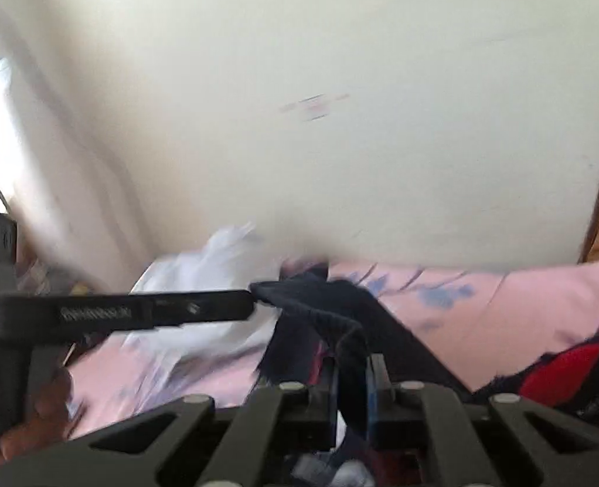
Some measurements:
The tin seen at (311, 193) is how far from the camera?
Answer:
This image doesn't seem to have a tin in it.
Depth estimate for the surface at (441, 26), please.
Answer:
I'd estimate 352 millimetres.
The pink leaf-patterned bedsheet seen at (535, 298) and the surface at (14, 209): which of them is farther from the lens?
Answer:
The surface at (14, 209), it's more distant.
What's the depth of the surface at (493, 171) in this frame?
Answer:
Around 399 millimetres.
